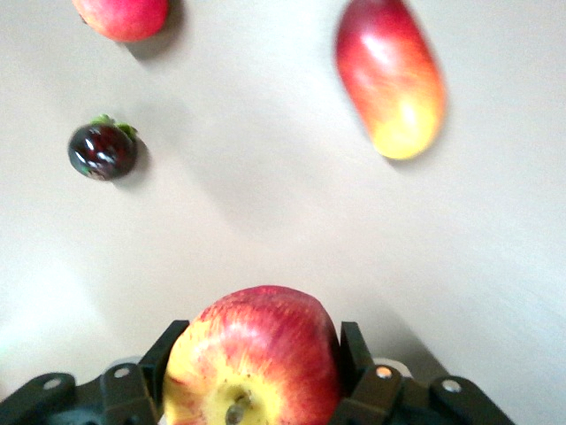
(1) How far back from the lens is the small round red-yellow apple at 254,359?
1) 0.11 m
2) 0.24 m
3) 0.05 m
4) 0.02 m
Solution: 1) 0.11 m
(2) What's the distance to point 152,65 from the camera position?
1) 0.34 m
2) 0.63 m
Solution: 1) 0.34 m
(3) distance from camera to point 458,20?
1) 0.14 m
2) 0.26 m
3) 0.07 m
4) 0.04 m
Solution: 2) 0.26 m
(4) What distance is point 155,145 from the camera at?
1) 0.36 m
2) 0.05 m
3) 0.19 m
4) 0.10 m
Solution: 1) 0.36 m
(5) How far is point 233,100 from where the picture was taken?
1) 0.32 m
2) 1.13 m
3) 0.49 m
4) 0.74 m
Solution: 1) 0.32 m
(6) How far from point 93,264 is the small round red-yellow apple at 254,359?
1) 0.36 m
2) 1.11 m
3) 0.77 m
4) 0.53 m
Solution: 1) 0.36 m
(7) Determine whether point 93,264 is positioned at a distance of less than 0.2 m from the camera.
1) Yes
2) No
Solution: 2) No
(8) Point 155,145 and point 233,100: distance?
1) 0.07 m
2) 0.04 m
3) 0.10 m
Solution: 3) 0.10 m
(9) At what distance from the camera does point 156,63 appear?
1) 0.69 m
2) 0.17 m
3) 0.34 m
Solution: 3) 0.34 m
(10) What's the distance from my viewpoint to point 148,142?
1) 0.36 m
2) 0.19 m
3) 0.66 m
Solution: 1) 0.36 m
